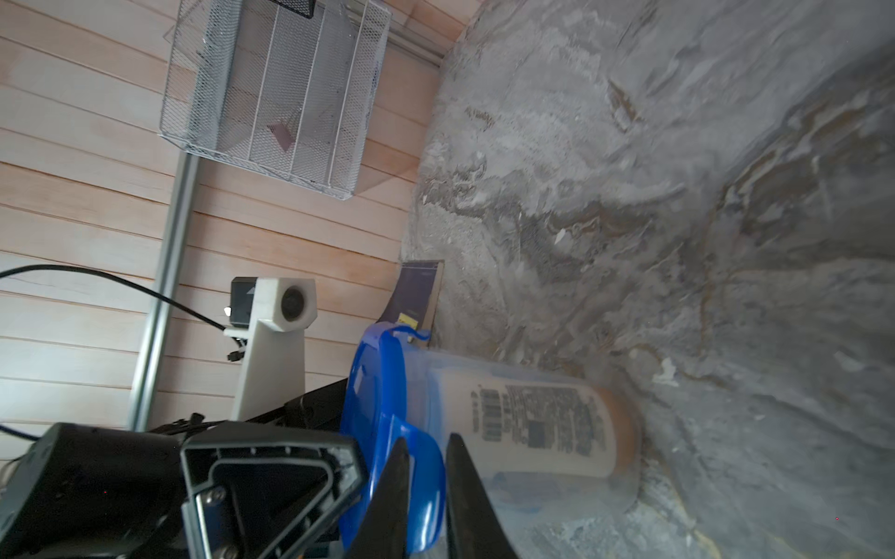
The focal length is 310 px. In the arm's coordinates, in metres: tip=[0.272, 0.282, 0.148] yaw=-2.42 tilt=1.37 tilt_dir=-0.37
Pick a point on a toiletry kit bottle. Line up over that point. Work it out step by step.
Toiletry kit bottle: pixel (533, 420)
Where the gripper would land: (703, 470)
Gap right in the picture ≈ -0.017 m
Gap up in the picture ≈ 0.017 m
Picture right, in the arm's axes = (cos(yaw), sin(yaw)) = (cos(-2.42), sin(-2.42)) = (-0.751, -0.661)
Picture up, in the arm's axes = (-sin(yaw), cos(yaw)) = (0.661, -0.751)
Move = gap right * picture right + gap up * picture up = -0.017 * (-0.751, -0.661) + 0.017 * (0.661, -0.751) = (0.024, -0.002) m
New position = tip + move = (0.272, 0.282) + (0.024, -0.002) = (0.296, 0.280) m
Distance to move = sqrt(0.024^2 + (-0.002)^2) = 0.024 m
Lined up before moving (within 0.02 m)? 0.024 >= 0.02, so no
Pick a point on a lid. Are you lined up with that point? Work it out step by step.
Lid: pixel (427, 479)
Where the gripper would land: (703, 470)
Gap right in the picture ≈ -0.007 m
Gap up in the picture ≈ -0.006 m
Picture right, in the arm's axes = (cos(yaw), sin(yaw)) = (cos(-2.42), sin(-2.42)) = (-0.751, -0.661)
Picture up, in the arm's axes = (-sin(yaw), cos(yaw)) = (0.661, -0.751)
Move = gap right * picture right + gap up * picture up = -0.007 * (-0.751, -0.661) + (-0.006) * (0.661, -0.751) = (0.001, 0.009) m
New position = tip + move = (0.272, 0.282) + (0.001, 0.009) = (0.273, 0.291) m
Distance to move = sqrt(0.001^2 + 0.009^2) = 0.009 m
Lined up (within 0.02 m)? 0.009 < 0.02, so yes
